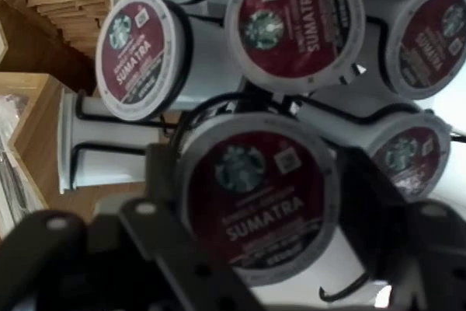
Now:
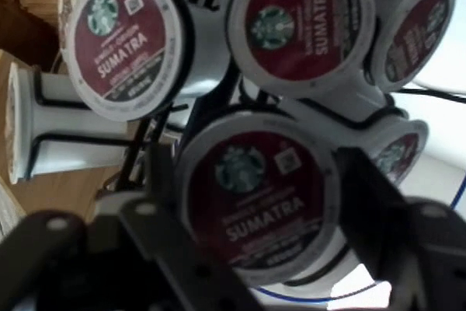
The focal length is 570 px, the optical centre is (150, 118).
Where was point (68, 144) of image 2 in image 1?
[103, 153]
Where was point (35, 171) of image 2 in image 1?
[75, 180]
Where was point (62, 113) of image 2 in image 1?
[99, 125]
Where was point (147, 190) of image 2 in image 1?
on the gripper
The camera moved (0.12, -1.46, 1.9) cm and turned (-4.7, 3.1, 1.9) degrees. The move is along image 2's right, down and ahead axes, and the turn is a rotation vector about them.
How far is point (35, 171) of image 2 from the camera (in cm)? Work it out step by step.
In image 1: (75, 180)
Lens distortion: small
Corrected for the turn = (75, 180) rotated by (4.7, -3.1, -1.9) degrees = (45, 136)
Parallax in y = 136 - 171 = -35 px
Pixels from centre = 136 - 118 = 18 px
Depth = (focal length * move down - pixels from centre * move ahead) / parallax = (570 * (-1.46) - 18 * 1.9) / (-35) = (-832.2 - 34.2) / (-35) = -866.4 / (-35) = 24.8 cm
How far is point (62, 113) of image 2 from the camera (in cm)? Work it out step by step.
In image 1: (99, 125)
Lens distortion: small
Corrected for the turn = (99, 125) rotated by (4.7, -3.1, -1.9) degrees = (67, 80)
Parallax in y = 80 - 113 = -33 px
Pixels from centre = 80 - 118 = -38 px
Depth = (focal length * move down - pixels from centre * move ahead) / parallax = (570 * (-1.46) - (-38) * 1.9) / (-33) = (-832.2 - (-72.2)) / (-33) = -760 / (-33) = 23.0 cm
